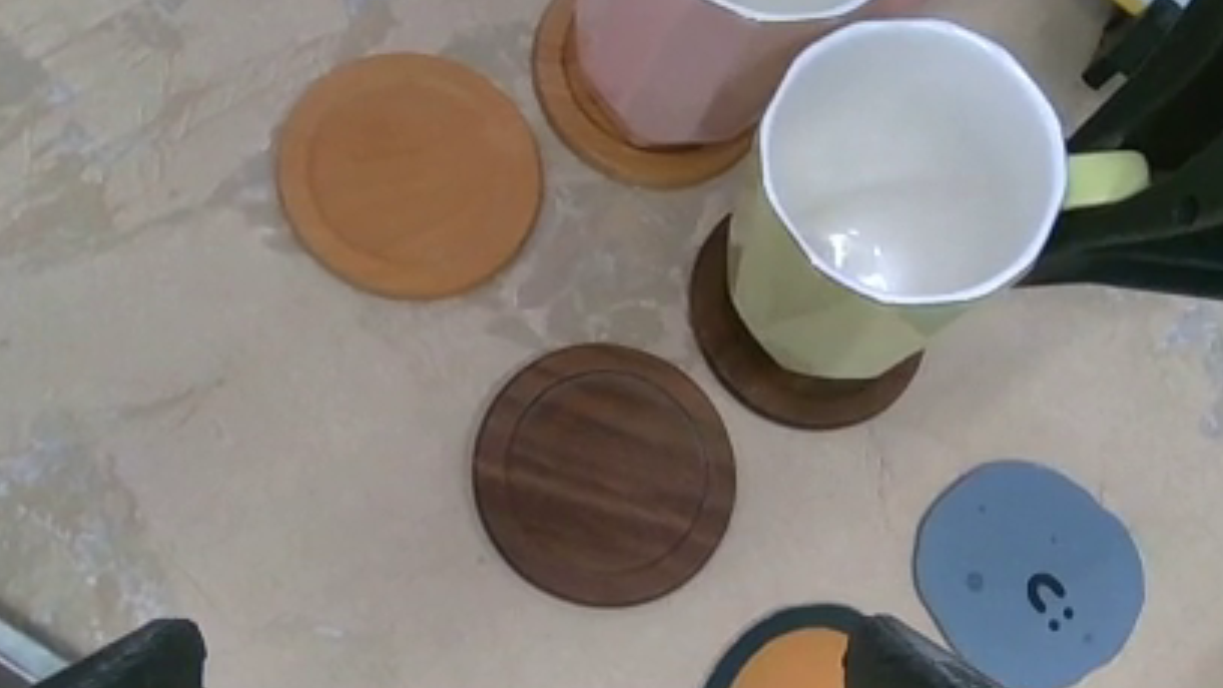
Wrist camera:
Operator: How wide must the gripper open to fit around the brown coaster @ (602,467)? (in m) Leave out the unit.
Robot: 0.090
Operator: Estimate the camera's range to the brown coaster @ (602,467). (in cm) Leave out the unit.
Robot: 39.6
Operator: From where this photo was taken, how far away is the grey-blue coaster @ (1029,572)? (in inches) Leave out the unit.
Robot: 16.6
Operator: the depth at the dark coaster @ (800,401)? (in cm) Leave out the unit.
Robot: 41.4
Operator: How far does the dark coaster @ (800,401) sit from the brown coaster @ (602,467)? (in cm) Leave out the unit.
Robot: 7.6
